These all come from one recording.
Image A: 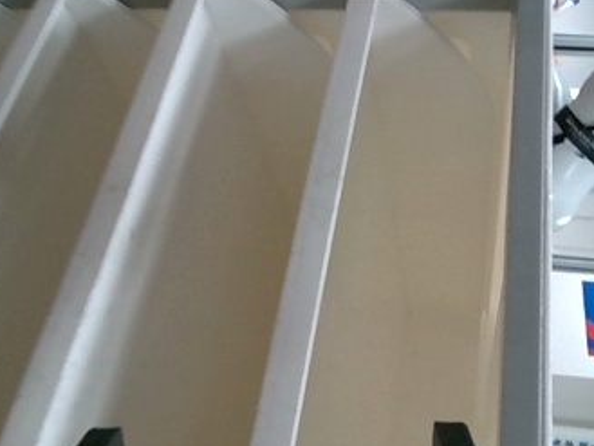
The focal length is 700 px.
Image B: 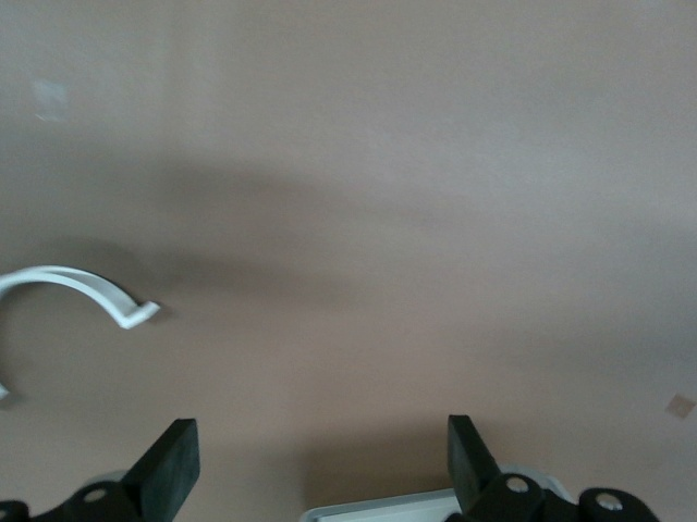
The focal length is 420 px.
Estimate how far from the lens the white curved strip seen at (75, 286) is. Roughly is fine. 0.36 metres
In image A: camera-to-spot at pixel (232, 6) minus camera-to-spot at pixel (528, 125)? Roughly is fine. 0.05 metres
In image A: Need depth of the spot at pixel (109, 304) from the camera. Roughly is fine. 0.22 metres
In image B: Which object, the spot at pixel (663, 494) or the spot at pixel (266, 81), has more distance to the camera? the spot at pixel (663, 494)
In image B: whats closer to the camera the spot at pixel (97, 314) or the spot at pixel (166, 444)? the spot at pixel (166, 444)
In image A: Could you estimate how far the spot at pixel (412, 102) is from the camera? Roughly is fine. 0.26 metres
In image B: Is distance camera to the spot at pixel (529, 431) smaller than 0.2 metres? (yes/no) no
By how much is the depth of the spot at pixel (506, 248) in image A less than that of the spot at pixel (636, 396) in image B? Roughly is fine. 0.25 metres
